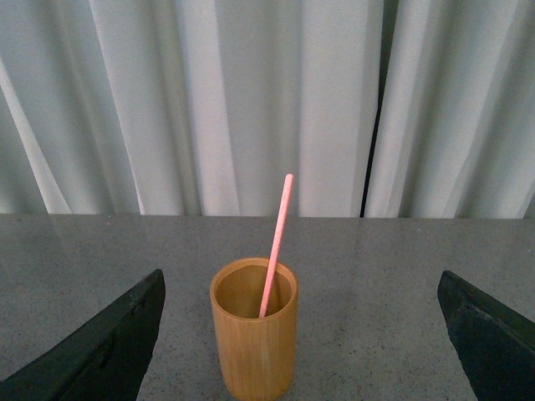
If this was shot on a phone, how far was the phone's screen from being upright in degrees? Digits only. 29
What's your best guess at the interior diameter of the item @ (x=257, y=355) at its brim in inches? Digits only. 2.8
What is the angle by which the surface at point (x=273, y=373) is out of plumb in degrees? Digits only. 2
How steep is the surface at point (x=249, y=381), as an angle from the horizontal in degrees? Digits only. 87
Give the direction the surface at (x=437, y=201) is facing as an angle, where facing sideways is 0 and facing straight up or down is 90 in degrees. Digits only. 2
